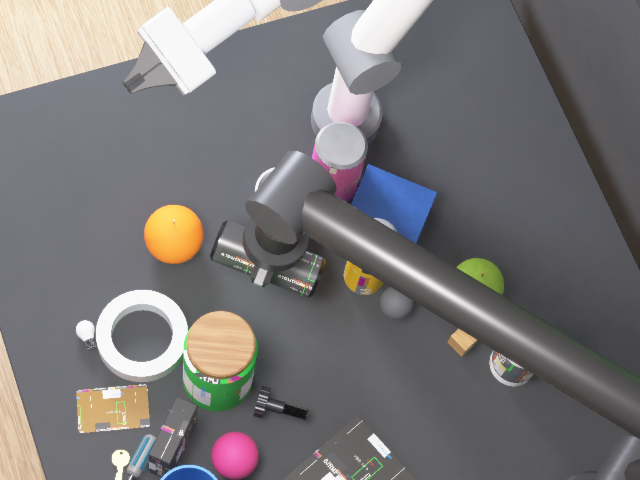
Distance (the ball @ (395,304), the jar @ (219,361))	0.3 m
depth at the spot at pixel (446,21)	2.0 m
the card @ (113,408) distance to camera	1.7 m
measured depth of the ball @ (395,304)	1.8 m
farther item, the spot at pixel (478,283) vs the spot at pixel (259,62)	The spot at pixel (259,62)
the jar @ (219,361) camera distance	1.6 m
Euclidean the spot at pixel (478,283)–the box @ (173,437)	0.4 m
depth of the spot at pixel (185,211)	1.8 m
